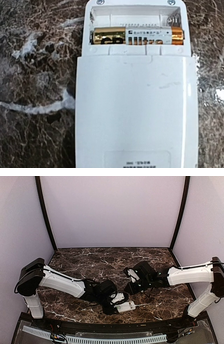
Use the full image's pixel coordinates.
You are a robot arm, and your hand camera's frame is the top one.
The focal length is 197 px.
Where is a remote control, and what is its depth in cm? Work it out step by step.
Location: (134, 134)
Opposite edges: (75, 112), (197, 112)
Size in the image = 197 − 75 = 122 px
Actual size ≈ 5.2 cm
Depth = focal length × actual size / size in the image = 197 × 5.2 / 122 = 8.4 cm
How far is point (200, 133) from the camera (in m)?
0.105
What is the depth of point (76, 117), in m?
0.080
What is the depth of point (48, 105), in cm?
10.1
